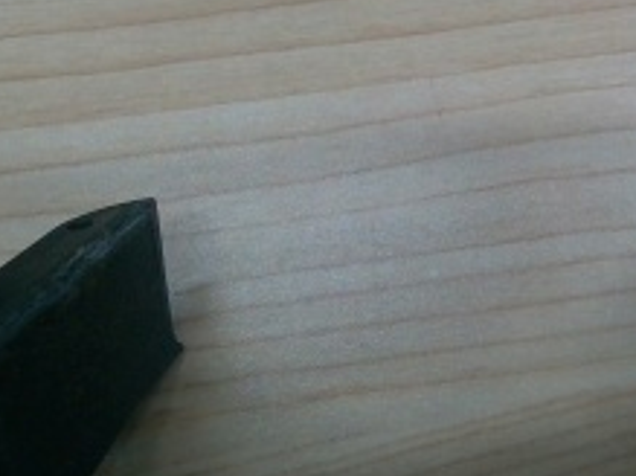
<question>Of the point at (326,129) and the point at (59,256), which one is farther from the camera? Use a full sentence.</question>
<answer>Measured from the camera, the farther of the point at (59,256) and the point at (326,129) is the point at (326,129).</answer>
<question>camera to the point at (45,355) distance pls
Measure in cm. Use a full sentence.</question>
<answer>Along the camera's viewing axis, the point at (45,355) is 6.7cm out.</answer>
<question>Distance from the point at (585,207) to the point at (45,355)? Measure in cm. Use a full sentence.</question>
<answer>The real-world distance between the point at (45,355) and the point at (585,207) is approximately 8.1cm.</answer>
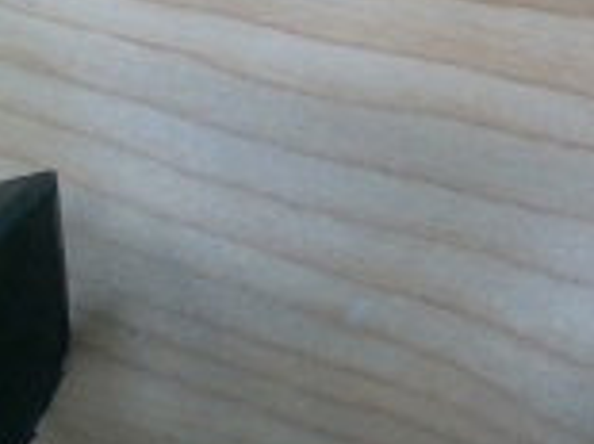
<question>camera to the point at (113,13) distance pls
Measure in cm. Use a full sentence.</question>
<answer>Along the camera's viewing axis, the point at (113,13) is 12.4cm out.</answer>
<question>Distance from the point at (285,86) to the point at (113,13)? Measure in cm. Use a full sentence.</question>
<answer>The real-world distance between the point at (113,13) and the point at (285,86) is approximately 2.9cm.</answer>
